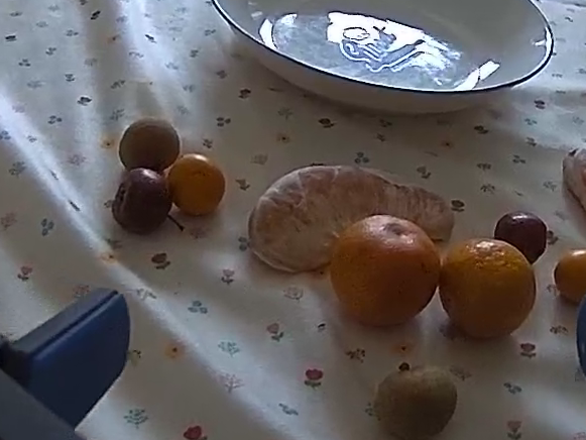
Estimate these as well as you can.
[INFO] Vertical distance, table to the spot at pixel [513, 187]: 0.0cm
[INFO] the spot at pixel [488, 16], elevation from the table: 2.1cm
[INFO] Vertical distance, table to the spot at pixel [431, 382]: 1.8cm
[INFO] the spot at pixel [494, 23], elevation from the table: 2.1cm
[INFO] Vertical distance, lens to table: 22.4cm
